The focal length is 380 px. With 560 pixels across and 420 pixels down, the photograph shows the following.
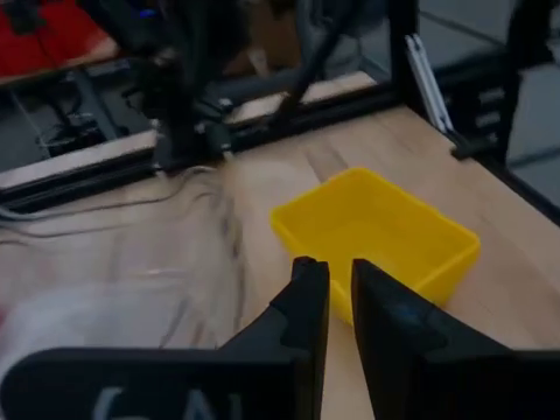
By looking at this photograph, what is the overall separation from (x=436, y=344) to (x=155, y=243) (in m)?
0.46

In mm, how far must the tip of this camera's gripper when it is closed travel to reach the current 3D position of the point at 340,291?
190

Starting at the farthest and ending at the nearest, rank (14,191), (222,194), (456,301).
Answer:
(14,191), (222,194), (456,301)

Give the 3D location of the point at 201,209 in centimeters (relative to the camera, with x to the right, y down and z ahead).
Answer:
(-10.5, -0.1, 52.1)

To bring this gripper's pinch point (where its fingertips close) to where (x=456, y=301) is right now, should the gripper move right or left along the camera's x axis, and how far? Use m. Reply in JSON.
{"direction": "right", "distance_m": 0.139}

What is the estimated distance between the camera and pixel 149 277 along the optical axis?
1.441ft

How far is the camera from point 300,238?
390 millimetres

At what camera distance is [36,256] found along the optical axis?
517 millimetres

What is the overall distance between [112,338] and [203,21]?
12.20 inches

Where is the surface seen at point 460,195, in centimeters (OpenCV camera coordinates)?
(21.4, -1.7, 43.2)

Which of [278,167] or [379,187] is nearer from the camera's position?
[379,187]

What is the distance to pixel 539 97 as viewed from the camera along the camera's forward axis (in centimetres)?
217.7

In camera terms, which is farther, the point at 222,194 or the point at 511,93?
the point at 511,93

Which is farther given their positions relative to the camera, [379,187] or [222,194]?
[222,194]

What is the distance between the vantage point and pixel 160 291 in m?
0.42

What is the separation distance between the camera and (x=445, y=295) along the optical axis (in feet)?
1.00

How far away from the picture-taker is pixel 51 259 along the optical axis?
19.83 inches

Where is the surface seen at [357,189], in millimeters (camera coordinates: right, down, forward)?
(82, -21, 391)

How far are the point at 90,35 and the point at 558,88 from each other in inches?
104.90

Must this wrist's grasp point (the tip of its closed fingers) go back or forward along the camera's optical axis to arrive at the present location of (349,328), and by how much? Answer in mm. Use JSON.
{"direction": "forward", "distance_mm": 222}

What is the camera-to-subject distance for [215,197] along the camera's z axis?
53.7cm

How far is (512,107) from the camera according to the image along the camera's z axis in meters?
0.68

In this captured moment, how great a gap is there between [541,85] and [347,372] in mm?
2734

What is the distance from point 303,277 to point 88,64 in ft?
7.03

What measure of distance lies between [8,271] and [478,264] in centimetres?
55.7

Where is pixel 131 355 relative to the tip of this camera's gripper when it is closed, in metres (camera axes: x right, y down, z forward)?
(-0.033, -0.006, -0.072)

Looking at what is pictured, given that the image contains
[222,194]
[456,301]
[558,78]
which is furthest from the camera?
[558,78]
